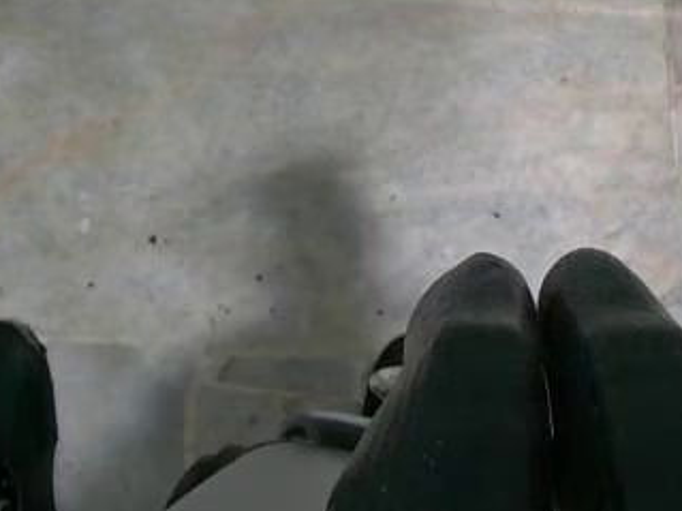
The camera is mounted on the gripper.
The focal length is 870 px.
1. If I'm looking through this camera, how far away is the stone floor at (308, 103)?
69.0cm
2. How much distance separates the camera from the point at (157, 48)?
70.8cm
3. Say the depth of the point at (638, 242).
65.2cm
4. distance camera the point at (614, 268)
8.8cm
